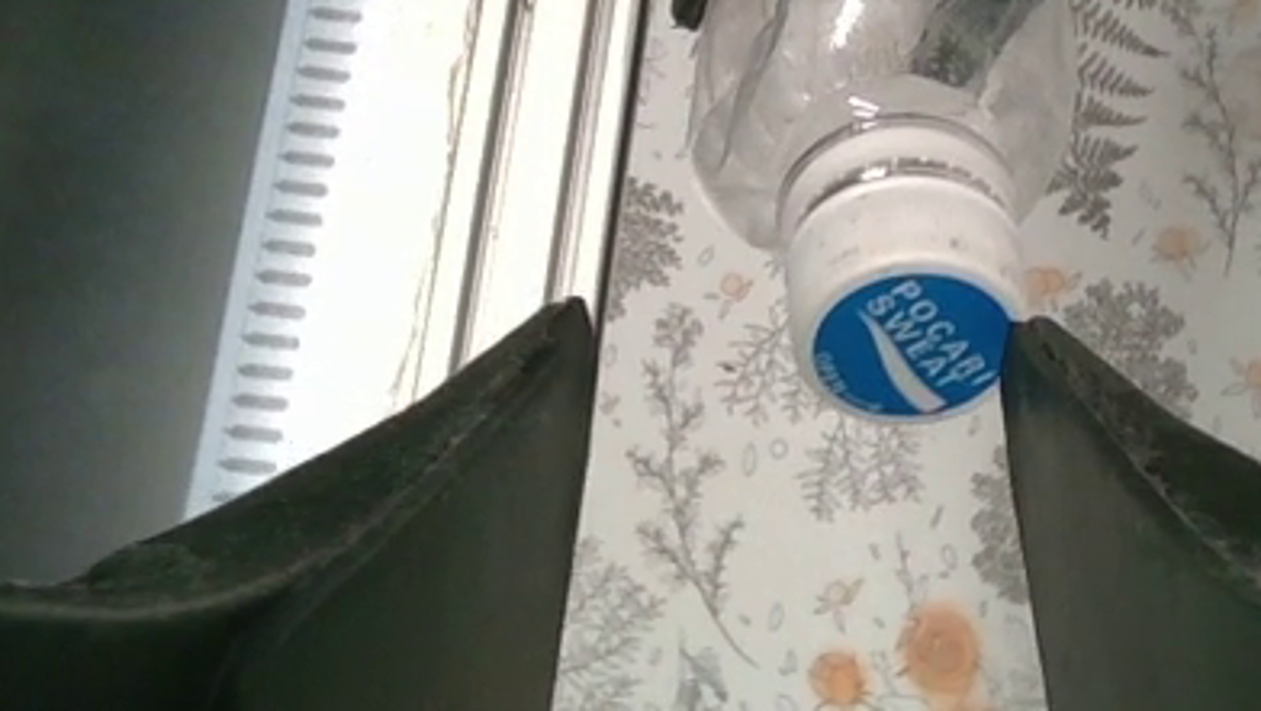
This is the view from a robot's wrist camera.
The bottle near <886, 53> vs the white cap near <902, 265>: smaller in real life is the white cap.
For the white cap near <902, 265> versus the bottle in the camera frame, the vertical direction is down.
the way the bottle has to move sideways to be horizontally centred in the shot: left.
